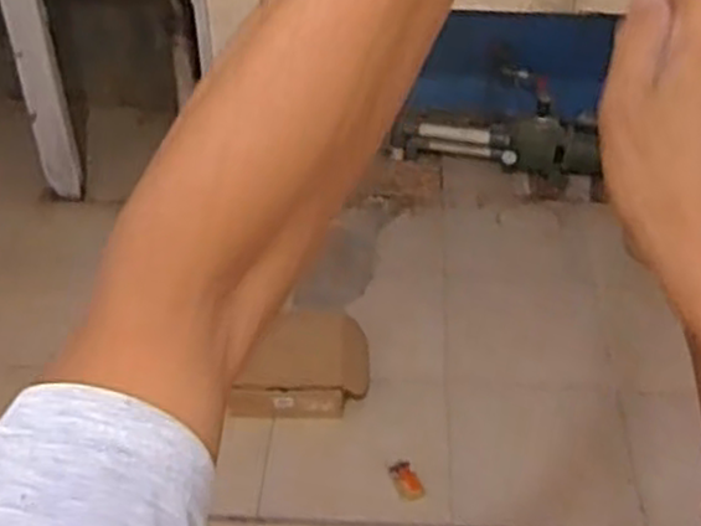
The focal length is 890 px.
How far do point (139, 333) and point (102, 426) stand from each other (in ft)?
0.104

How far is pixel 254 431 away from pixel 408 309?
0.602 metres

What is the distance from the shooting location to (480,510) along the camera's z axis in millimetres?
1847

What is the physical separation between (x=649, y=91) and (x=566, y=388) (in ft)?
6.079

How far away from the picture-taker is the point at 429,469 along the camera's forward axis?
193.5cm

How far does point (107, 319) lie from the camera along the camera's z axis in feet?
0.939

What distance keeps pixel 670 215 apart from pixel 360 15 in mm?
136

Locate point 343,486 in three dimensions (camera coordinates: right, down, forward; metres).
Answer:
(-0.016, 0.487, 1.930)

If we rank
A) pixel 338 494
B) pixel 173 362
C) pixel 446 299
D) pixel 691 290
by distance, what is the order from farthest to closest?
pixel 446 299
pixel 338 494
pixel 691 290
pixel 173 362

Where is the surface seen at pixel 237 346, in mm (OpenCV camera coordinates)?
(-39, 29, 312)

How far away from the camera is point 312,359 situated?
6.647 ft

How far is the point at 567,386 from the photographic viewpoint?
210.5 cm

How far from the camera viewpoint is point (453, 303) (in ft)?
7.783

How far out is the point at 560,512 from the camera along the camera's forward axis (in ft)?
5.880

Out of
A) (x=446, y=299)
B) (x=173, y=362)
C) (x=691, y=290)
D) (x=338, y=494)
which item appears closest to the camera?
(x=173, y=362)

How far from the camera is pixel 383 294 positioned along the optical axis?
2.449 m

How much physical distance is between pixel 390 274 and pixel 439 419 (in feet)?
1.856

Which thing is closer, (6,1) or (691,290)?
(691,290)

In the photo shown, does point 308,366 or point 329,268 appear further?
point 329,268

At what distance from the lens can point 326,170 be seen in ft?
1.007

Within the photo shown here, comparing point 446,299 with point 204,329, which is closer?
point 204,329

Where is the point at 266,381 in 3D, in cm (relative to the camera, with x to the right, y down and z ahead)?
(-18.8, 26.5, 199.7)
